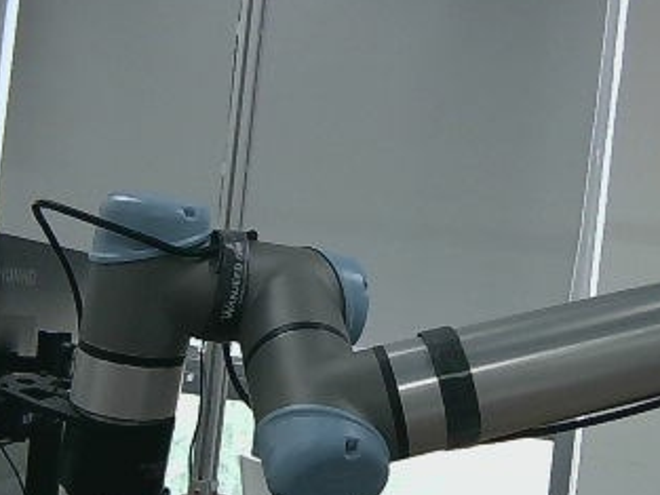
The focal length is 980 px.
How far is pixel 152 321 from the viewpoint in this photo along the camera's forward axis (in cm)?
63.7

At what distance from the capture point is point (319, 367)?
58.2 cm

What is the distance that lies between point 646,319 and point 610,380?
42 mm

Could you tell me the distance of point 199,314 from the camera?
0.647 metres

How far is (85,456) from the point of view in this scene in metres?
0.647

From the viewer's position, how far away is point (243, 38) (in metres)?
1.469

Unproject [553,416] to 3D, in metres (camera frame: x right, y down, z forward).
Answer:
(0.132, 0.099, 0.567)

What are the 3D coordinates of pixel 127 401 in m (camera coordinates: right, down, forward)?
(-0.132, 0.101, 0.642)

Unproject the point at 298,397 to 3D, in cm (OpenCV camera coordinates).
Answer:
(-1.8, 8.7, 56.8)

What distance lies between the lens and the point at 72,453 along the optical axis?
653 mm

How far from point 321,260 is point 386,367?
0.410 feet

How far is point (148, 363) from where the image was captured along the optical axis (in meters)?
0.643

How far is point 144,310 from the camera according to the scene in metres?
0.634

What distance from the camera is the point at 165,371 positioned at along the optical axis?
652 mm

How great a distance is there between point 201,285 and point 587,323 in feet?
0.810
